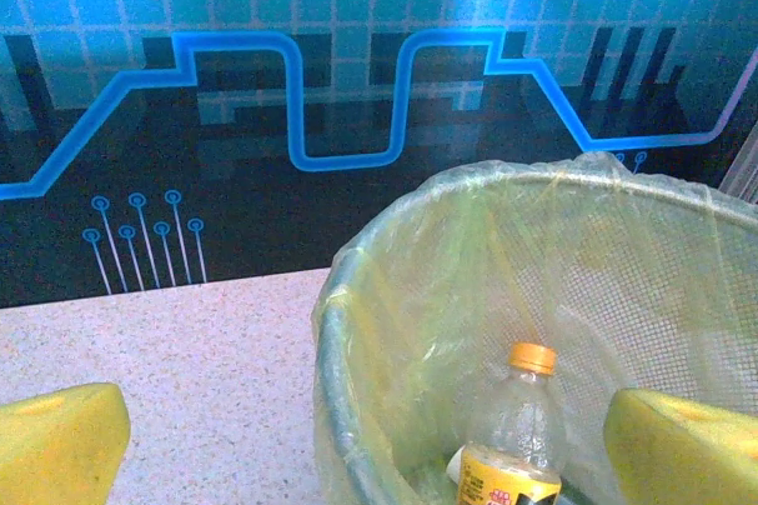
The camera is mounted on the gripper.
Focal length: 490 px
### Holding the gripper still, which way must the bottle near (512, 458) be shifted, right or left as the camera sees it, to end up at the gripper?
Left.

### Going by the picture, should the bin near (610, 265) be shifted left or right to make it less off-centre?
Left.

